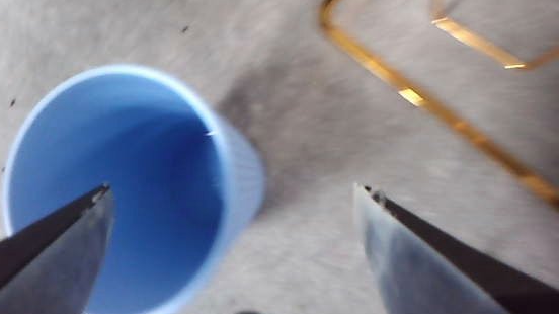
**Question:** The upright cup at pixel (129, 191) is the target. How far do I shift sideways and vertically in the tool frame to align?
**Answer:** left by 54 millimeters, down by 42 millimeters

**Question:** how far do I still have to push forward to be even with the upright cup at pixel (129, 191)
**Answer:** 82 millimeters

